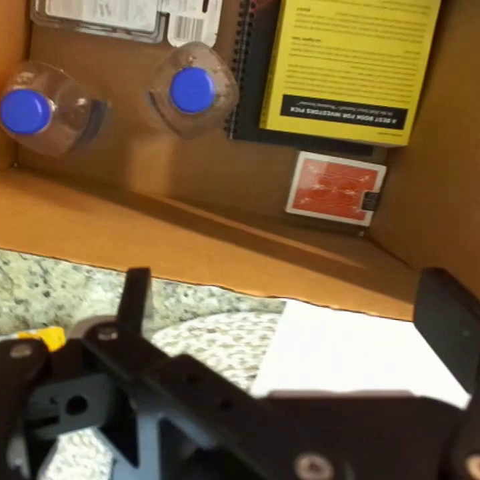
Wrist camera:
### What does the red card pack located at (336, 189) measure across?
2.6 in.

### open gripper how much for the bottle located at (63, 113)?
3.1 in.

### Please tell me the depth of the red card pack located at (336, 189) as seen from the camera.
20.2 in.

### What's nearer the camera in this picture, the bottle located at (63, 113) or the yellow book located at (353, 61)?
The bottle.

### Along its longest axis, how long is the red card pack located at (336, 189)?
3.7 in.

